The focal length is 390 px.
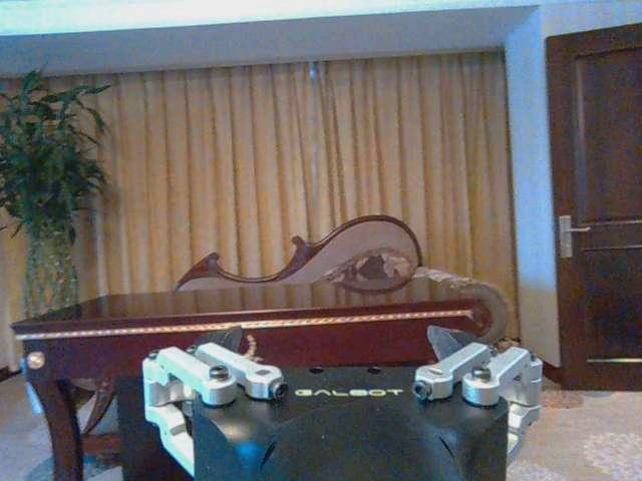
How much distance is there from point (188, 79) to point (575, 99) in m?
2.695

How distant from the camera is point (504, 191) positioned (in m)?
3.163

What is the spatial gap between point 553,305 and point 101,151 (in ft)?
11.193

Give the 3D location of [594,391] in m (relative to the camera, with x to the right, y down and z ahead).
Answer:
(1.542, 0.824, 2.164)

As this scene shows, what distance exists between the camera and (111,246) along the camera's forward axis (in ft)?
10.271

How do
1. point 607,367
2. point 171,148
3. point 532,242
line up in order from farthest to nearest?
1. point 171,148
2. point 532,242
3. point 607,367

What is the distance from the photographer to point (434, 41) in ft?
9.028

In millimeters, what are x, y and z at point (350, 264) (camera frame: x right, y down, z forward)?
(203, 124, 2363)

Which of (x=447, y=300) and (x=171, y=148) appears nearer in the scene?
(x=447, y=300)

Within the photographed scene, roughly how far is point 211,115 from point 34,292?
1.765m

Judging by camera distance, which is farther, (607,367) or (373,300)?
(607,367)

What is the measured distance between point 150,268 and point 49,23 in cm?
174.0

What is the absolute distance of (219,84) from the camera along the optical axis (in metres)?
3.117

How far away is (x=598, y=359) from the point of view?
2.185 metres

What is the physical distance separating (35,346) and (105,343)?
17.7 cm

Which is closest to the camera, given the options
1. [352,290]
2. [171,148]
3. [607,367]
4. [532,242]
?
[352,290]

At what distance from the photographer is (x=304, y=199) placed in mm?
3109

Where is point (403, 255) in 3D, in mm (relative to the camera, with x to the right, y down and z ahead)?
(529, 71, 2393)

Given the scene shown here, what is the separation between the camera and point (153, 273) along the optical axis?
3144mm

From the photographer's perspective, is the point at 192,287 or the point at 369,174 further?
the point at 369,174

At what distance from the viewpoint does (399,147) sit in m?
3.168

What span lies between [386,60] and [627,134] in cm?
175.9

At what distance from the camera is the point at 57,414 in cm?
102.7
